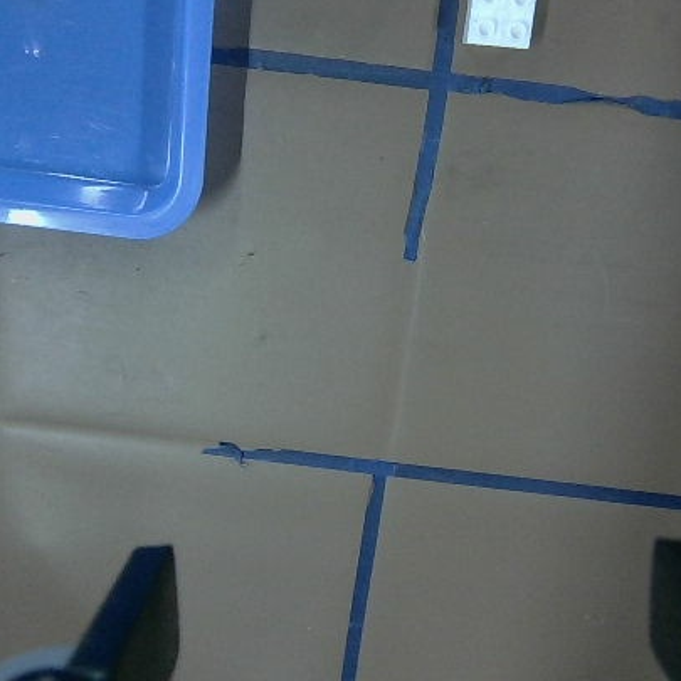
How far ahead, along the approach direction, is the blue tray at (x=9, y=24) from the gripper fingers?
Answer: ~27.4 cm
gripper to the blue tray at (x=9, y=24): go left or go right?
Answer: left
